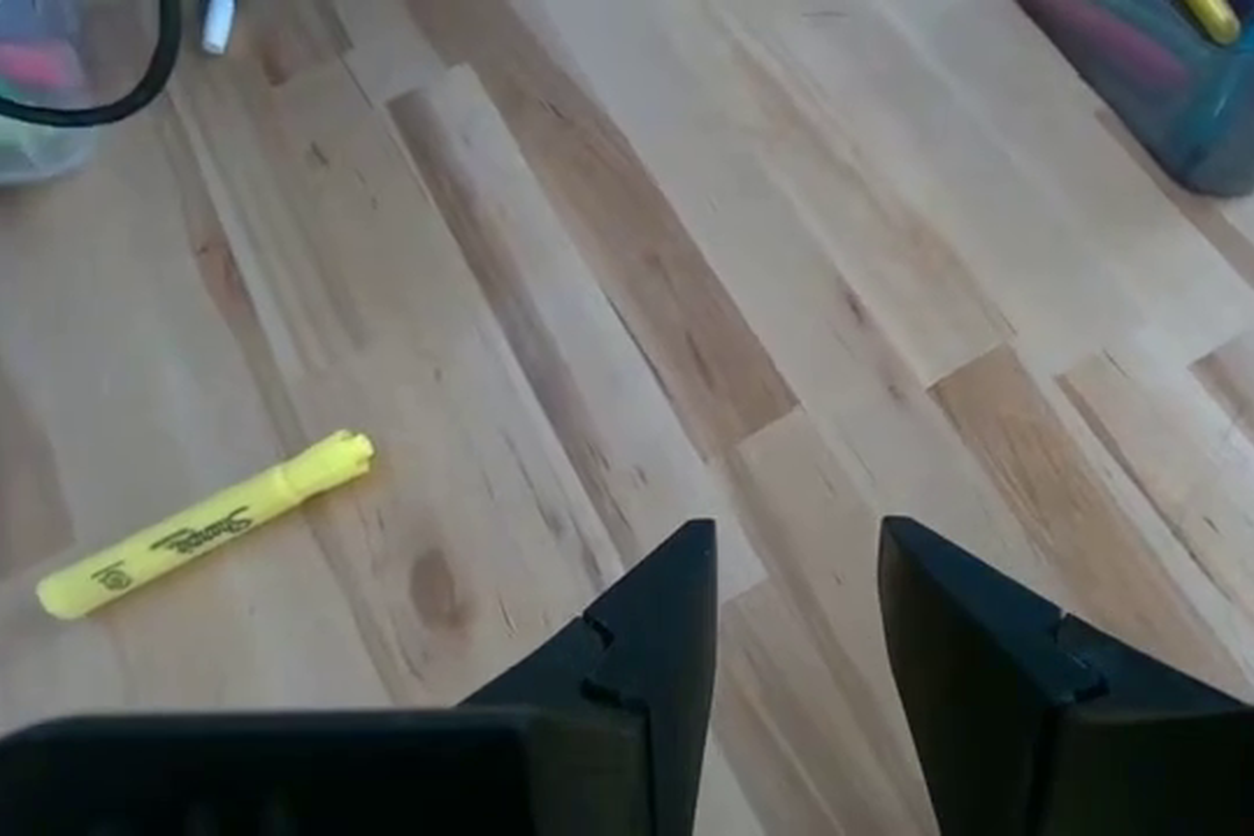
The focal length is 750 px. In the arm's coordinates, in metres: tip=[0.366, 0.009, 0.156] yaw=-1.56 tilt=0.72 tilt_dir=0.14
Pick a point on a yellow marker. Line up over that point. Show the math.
Yellow marker: pixel (200, 525)
Going straight down, the gripper lands at: (820, 636)
Error right in the image ≈ -0.224 m
Error up in the image ≈ 0.037 m
Image right, in the arm's axes = (cos(yaw), sin(yaw)) = (cos(-1.56), sin(-1.56)) = (0.011, -1.000)
Image up, in the arm's axes = (-sin(yaw), cos(yaw)) = (1.000, 0.011)
Move = error right * image right + error up * image up = -0.224 * (0.011, -1.000) + 0.037 * (1.000, 0.011) = (0.035, 0.224) m
Goal = tip + move = (0.366, 0.009) + (0.035, 0.224) = (0.401, 0.233) m
Distance to move = sqrt(0.035^2 + 0.224^2) = 0.227 m
Lined up before moving (within 0.02 m)? 0.227 >= 0.02, so no
